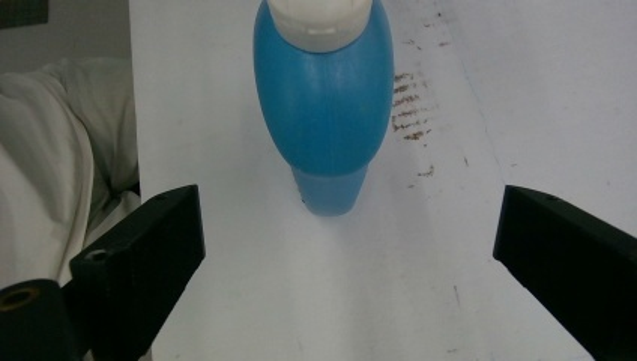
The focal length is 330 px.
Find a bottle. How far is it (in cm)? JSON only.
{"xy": [323, 56], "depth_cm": 10.5}
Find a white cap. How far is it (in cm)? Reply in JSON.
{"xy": [319, 24], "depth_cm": 9.4}
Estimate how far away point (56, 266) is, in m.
0.369
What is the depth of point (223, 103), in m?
0.295
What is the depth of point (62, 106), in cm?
41.4
